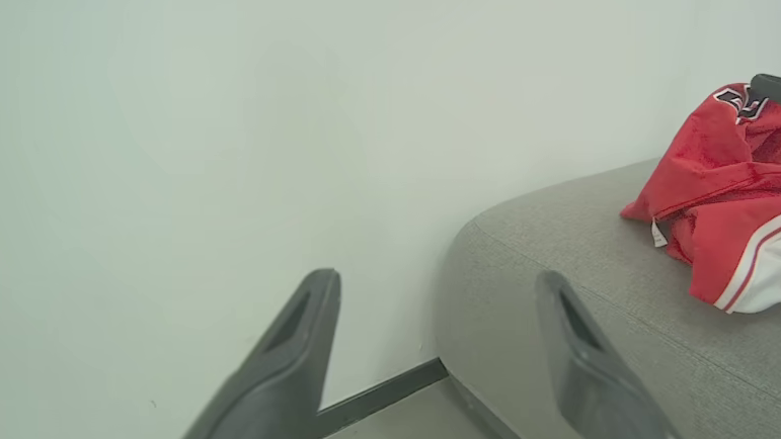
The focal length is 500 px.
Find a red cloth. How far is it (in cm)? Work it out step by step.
Pixel: (721, 186)
Endpoints: (675, 136), (772, 236)
Apparent size = sqrt((772 - 675)**2 + (236 - 136)**2) = 139 px
Real size ~ 13.0 cm
Depth = focal length * real size / apparent size = 500 * 13.0 / 139 = 46.8 cm
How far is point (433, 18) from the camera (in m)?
0.58
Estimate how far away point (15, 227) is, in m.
0.43
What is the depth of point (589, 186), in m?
0.69
